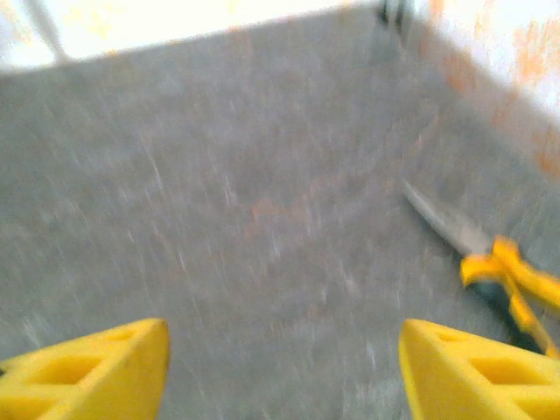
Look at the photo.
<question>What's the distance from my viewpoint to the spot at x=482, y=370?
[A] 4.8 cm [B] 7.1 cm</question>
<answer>B</answer>
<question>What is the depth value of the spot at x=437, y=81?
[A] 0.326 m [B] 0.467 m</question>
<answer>A</answer>
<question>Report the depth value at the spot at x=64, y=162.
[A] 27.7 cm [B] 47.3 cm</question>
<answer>A</answer>
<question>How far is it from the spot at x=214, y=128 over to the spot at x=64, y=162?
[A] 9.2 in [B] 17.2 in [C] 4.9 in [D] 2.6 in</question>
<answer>C</answer>
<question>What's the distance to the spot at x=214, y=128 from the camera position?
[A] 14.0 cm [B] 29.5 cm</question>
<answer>B</answer>
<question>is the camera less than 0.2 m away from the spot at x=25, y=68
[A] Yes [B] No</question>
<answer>B</answer>
